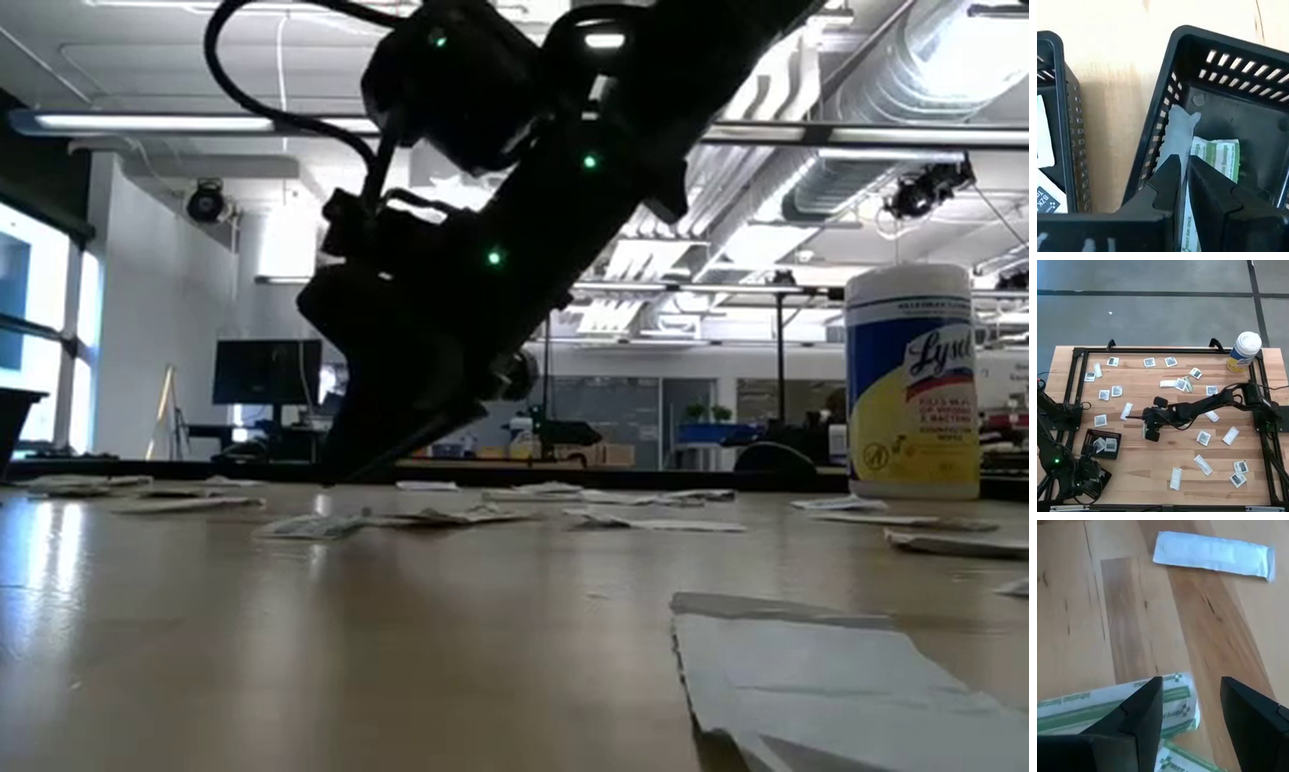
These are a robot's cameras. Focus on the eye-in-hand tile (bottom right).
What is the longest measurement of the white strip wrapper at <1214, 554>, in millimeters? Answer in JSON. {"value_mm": 91}
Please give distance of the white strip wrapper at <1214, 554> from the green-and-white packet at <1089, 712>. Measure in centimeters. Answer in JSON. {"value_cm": 13.5}
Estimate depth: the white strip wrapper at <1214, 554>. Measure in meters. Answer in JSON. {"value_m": 0.165}
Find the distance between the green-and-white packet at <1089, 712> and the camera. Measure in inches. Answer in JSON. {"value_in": 4.7}
